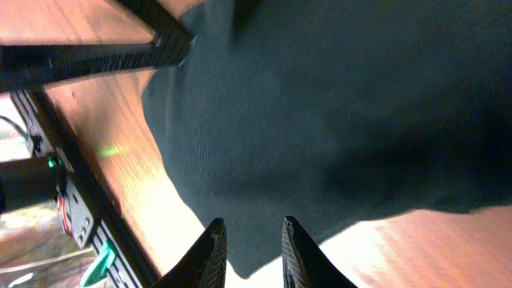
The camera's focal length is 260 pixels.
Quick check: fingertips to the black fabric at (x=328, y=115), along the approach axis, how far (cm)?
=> Estimated 7.4 cm.
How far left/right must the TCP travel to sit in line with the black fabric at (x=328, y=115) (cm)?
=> My estimate is 4.4 cm right.
